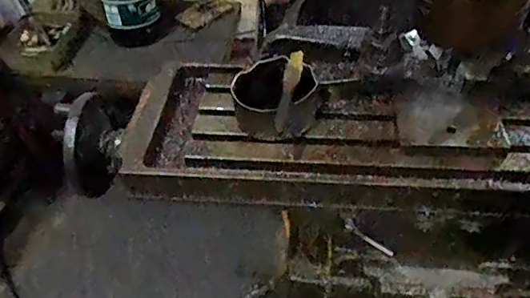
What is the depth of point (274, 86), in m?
0.617
